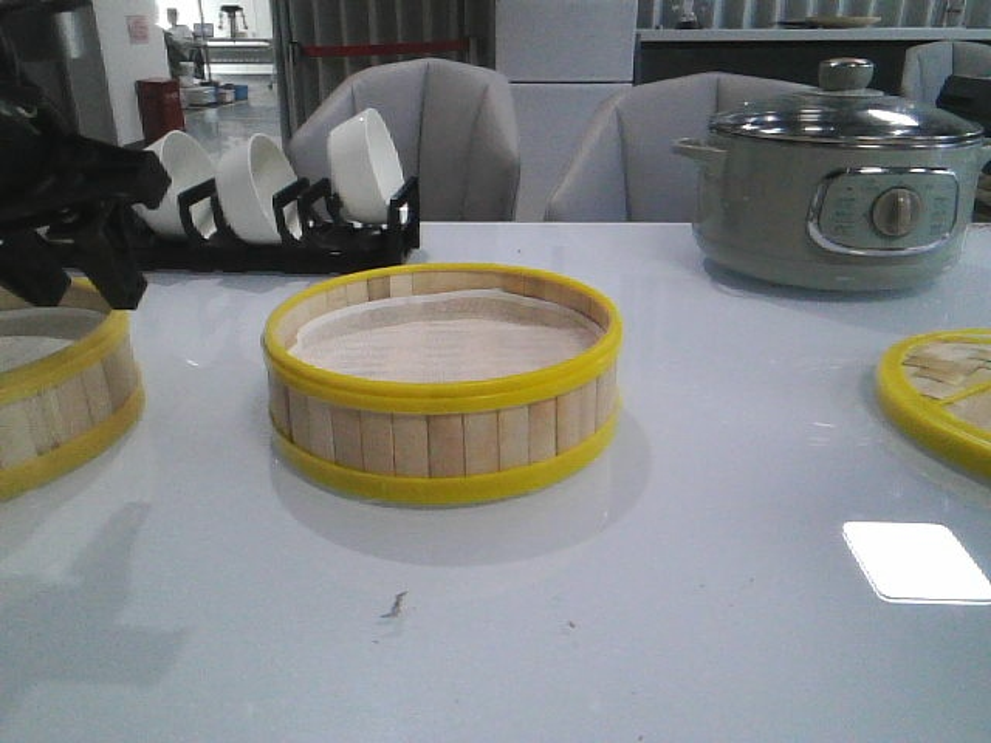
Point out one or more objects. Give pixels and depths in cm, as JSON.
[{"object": "woven bamboo steamer lid", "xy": [926, 417], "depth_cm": 44.7}, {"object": "grey electric cooking pot", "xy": [840, 219], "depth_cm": 63.6}, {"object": "glass pot lid", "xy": [846, 106], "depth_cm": 69.8}]
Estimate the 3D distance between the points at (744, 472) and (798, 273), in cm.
30.2
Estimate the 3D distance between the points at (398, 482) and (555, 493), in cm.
8.6
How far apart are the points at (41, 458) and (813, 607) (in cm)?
39.9
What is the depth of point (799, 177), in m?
0.648
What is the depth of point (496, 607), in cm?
33.8
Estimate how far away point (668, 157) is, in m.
1.083
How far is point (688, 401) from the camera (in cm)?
51.4
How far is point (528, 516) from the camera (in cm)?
40.0
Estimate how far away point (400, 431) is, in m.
0.386
